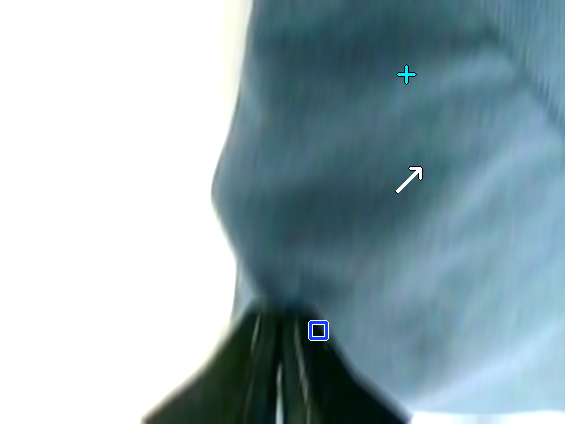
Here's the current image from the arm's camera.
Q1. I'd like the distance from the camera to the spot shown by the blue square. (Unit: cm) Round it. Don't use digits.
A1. Thirteen centimetres

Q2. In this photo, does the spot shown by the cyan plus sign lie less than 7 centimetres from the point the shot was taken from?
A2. No

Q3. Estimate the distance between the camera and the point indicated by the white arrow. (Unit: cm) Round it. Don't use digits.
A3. Fourteen centimetres

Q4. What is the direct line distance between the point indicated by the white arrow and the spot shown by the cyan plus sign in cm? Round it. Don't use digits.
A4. Two centimetres

